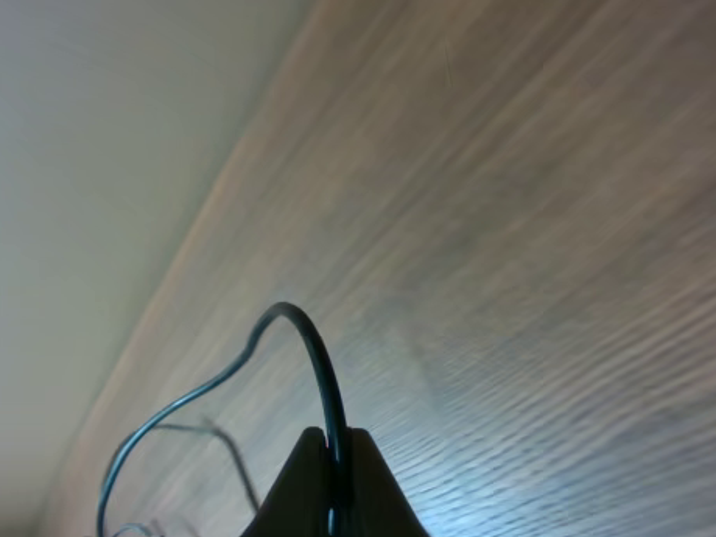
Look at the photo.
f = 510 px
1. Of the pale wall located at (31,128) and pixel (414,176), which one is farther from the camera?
the pale wall located at (31,128)
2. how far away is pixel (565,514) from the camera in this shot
roughly 17.5 cm
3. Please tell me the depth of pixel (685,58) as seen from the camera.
roughly 17.3 cm
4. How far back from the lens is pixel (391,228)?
roughly 27.7 cm
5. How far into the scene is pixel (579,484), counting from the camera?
roughly 17.4 cm
